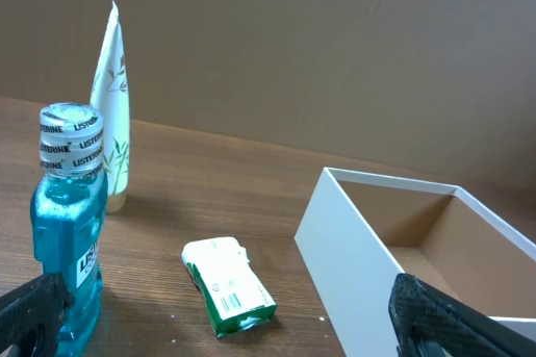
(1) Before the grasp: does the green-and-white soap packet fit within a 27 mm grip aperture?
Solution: Nope
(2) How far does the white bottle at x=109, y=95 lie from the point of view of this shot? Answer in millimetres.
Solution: Approximately 316 mm
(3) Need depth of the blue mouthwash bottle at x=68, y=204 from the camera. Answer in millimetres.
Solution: Approximately 175 mm
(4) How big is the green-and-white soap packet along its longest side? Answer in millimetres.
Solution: Approximately 88 mm
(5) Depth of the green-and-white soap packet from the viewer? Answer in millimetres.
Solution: Approximately 273 mm
